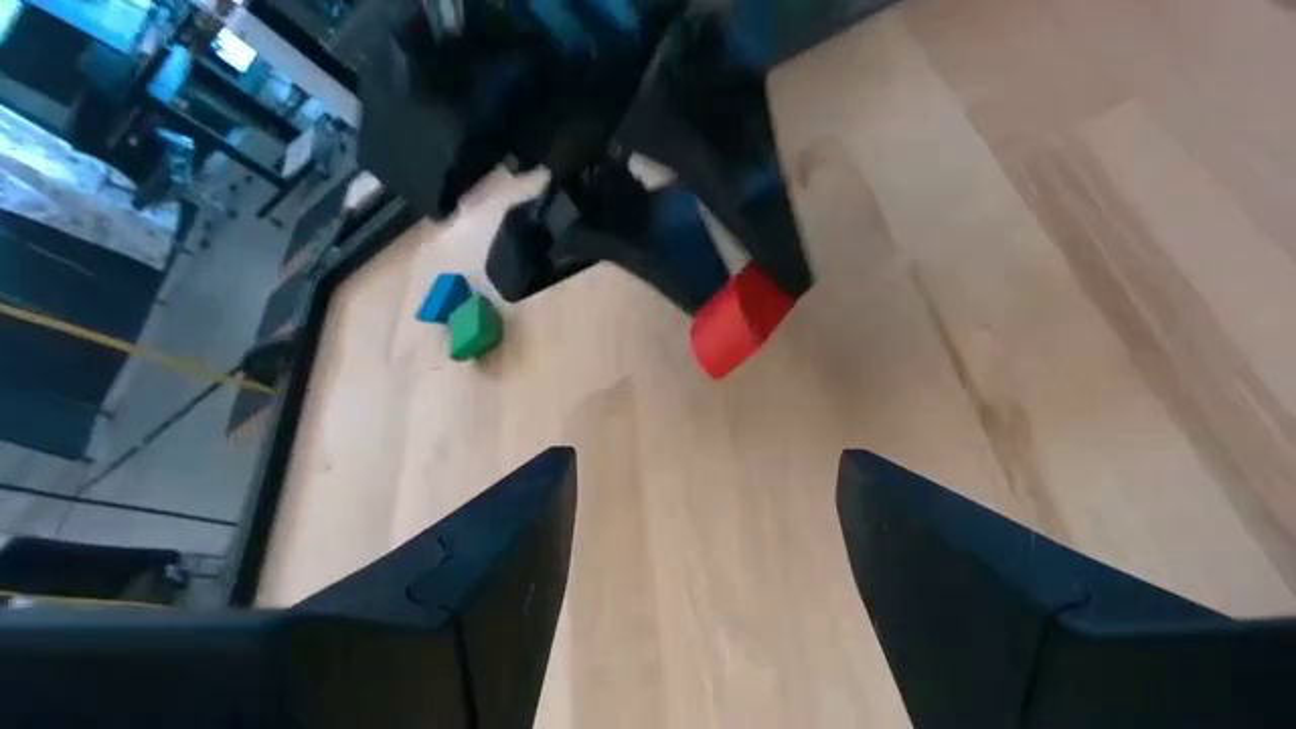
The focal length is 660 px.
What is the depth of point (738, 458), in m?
0.27
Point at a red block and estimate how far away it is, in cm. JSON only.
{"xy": [736, 322], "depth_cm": 20.3}
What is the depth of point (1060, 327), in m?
0.22
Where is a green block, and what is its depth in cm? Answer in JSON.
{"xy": [474, 320], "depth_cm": 41.9}
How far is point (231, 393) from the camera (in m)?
3.34
